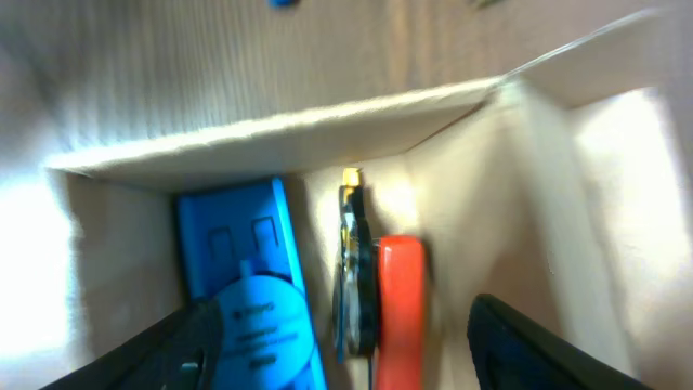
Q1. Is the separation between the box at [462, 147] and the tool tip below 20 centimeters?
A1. Yes

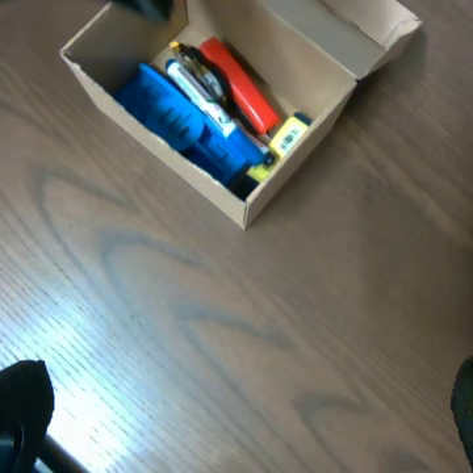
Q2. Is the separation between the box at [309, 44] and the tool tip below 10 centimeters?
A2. No

